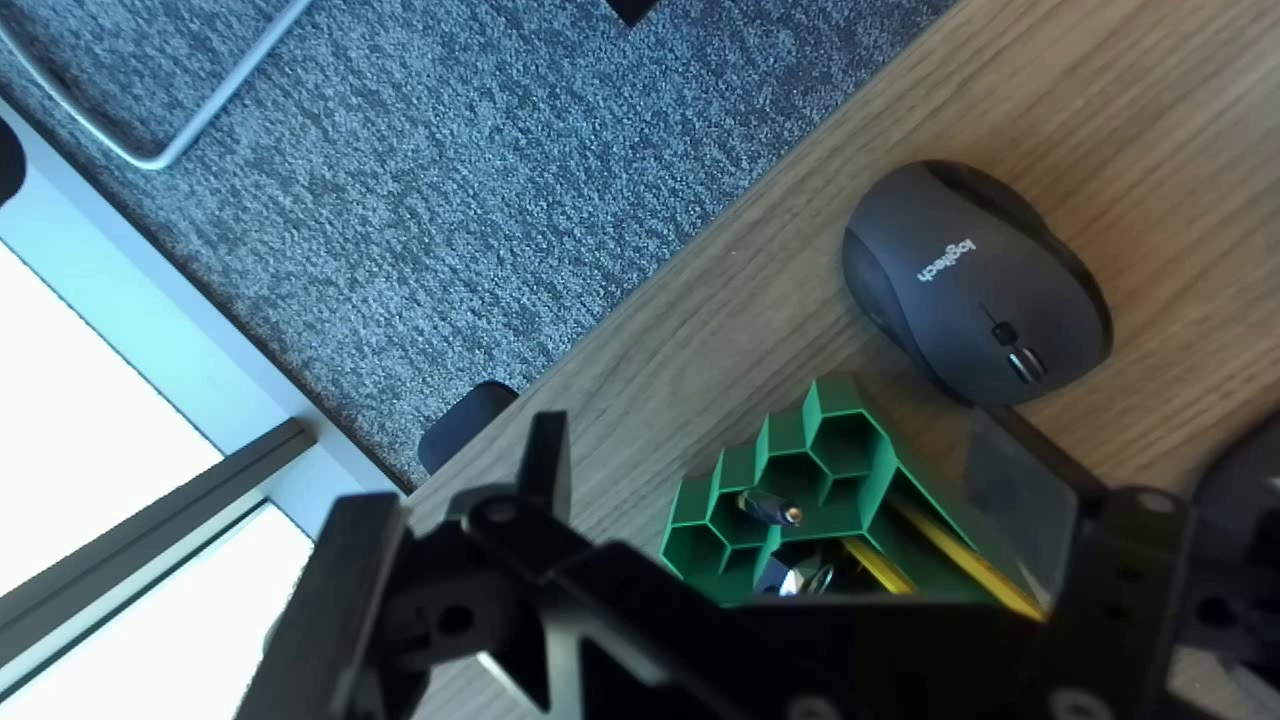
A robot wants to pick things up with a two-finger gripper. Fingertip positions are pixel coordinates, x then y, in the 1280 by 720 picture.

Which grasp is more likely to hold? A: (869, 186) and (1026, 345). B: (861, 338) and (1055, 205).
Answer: B

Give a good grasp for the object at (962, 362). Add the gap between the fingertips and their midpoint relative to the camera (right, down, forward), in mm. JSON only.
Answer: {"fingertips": [[875, 349], [1060, 214]], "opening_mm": 80, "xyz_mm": [123, -28, 278]}

